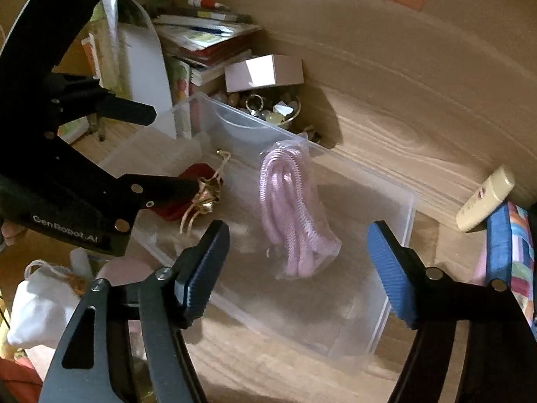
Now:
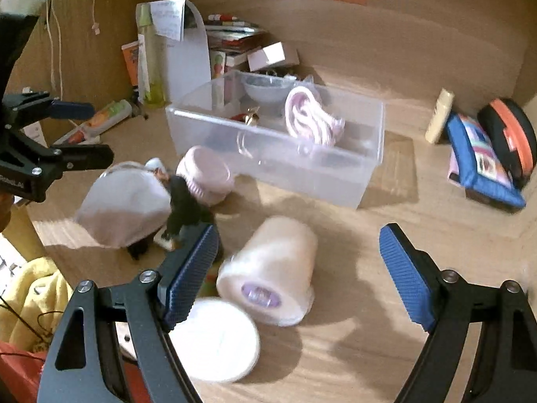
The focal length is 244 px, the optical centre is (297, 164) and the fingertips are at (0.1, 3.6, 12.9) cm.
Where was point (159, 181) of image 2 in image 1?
[75, 295]
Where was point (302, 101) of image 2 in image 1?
[284, 176]
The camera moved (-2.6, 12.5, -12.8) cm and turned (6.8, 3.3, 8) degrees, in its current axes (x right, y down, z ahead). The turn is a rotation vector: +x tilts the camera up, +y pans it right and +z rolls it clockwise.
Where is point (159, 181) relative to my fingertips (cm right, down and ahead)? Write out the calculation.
Match in image 1: (75, 295)
Lens distortion: too large to triangulate
Estimated depth ≈ 21.6 cm
Right of the camera ≈ -13.8 cm
Down from the camera ≈ 1.7 cm
Offset = (right, down, depth) - fingertips = (-13.8, 1.7, 21.6) - (0.1, 3.6, 12.9) = (-13.9, -1.9, 8.7) cm
If I closed now, would that point be between the fingertips? no
